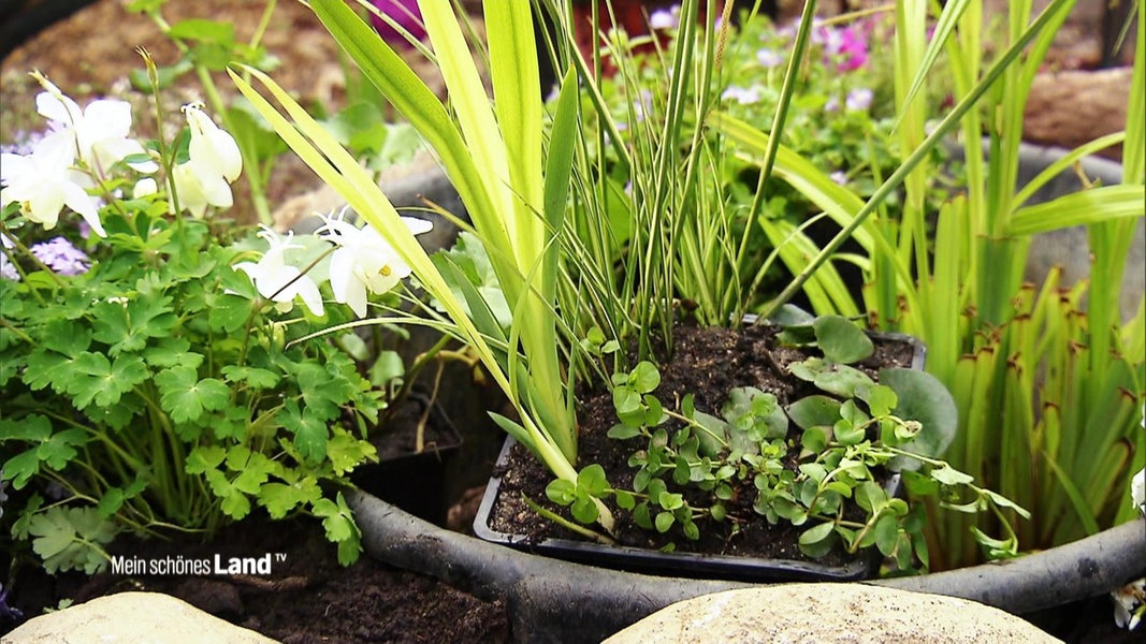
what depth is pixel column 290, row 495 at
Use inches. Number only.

25.4

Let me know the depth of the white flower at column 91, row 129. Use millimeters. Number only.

637

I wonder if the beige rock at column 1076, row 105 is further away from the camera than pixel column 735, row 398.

Yep.

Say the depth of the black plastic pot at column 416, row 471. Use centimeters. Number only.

73.4

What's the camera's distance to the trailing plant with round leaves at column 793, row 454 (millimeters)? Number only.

636

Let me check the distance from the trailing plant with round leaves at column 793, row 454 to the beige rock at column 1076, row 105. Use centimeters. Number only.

54.2

